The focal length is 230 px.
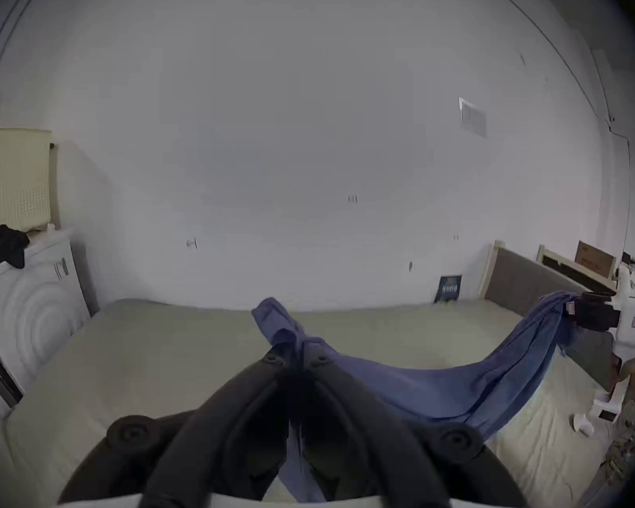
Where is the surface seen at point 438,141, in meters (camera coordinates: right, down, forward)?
(0.569, -0.514, 0.869)

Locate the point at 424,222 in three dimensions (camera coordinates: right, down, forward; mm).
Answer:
(501, -146, 974)

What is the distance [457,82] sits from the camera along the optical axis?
789mm

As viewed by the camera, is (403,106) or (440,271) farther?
(440,271)

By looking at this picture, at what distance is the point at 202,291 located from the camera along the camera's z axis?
874 mm

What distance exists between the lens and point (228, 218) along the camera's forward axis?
811mm

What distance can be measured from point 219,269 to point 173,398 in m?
0.55

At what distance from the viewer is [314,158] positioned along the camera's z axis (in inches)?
31.68

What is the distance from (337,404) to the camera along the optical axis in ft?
0.21

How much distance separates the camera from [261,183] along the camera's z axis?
79.7 centimetres

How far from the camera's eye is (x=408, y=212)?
0.94 meters

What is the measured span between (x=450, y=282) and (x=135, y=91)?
1.79 metres

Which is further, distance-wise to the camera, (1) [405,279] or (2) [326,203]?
(1) [405,279]

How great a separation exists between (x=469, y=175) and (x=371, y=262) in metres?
0.70

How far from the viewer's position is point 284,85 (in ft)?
2.27

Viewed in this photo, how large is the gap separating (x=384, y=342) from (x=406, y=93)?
102.7cm

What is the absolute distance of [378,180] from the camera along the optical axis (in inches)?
34.45

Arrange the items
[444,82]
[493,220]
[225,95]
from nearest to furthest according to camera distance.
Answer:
[225,95]
[444,82]
[493,220]

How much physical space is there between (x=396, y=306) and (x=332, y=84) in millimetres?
1009

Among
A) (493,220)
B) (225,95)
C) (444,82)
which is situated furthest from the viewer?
(493,220)

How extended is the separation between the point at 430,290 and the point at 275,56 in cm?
130.6

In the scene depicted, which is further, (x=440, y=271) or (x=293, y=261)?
(x=440, y=271)

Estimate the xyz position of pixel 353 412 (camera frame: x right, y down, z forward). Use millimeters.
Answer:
(13, 51, 60)
